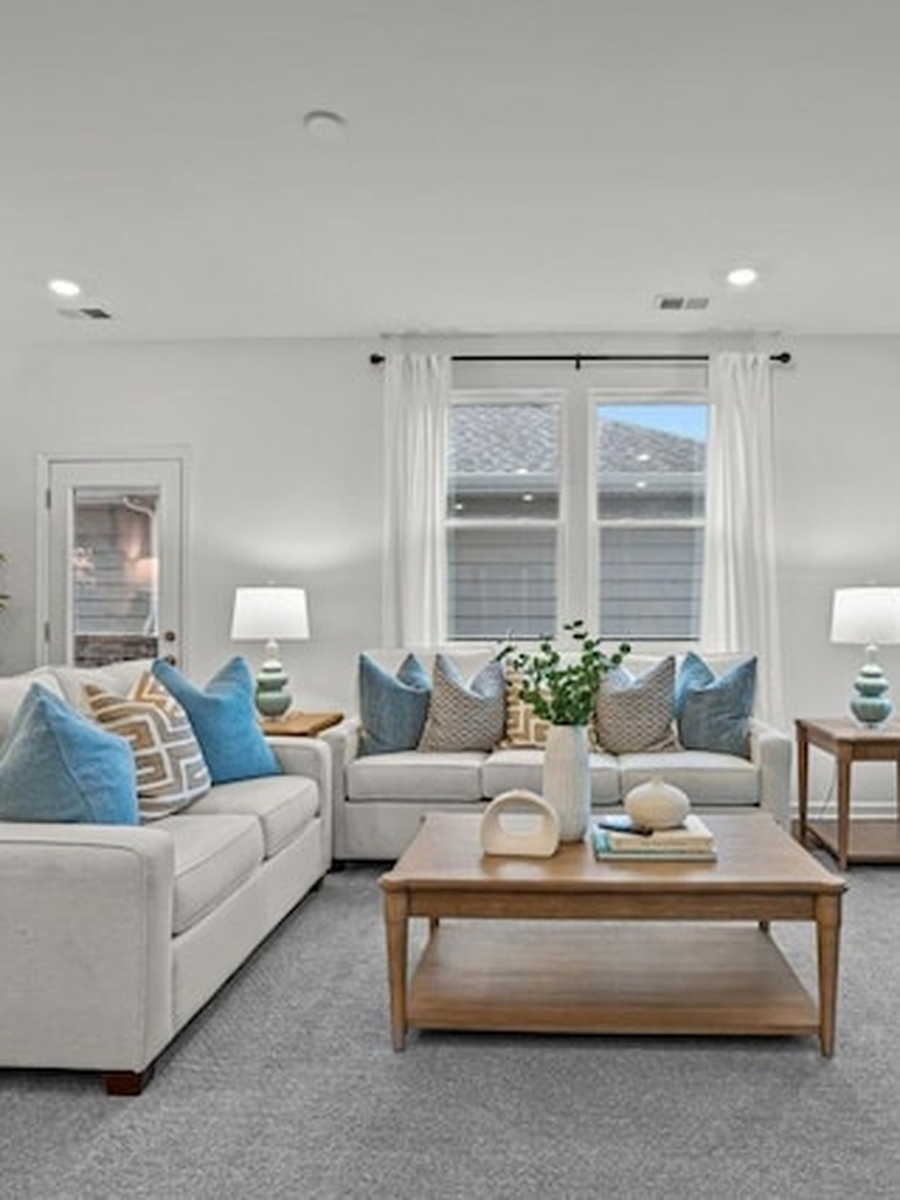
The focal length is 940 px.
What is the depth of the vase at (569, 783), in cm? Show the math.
Opposite edges: (566, 725), (566, 842)
True span ≈ 33.5 cm
Span in the image = 842 - 725 = 117 px
Distance from the camera = focal length * true span / span in the image = 940 * 33.5 / 117 = 269.1 cm
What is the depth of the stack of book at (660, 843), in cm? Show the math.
Opposite edges: (587, 838), (713, 838)
True span ≈ 33.2 cm
Span in the image = 713 - 587 = 126 px
Distance from the camera = focal length * true span / span in the image = 940 * 33.2 / 126 = 247.7 cm
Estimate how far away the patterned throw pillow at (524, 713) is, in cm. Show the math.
Opposite edges: (520, 677), (516, 748)
True span ≈ 32.3 cm
Span in the image = sqrt((520 - 516)^2 + (748 - 677)^2) = 71 px
Distance from the camera = focal length * true span / span in the image = 940 * 32.3 / 71 = 427.6 cm
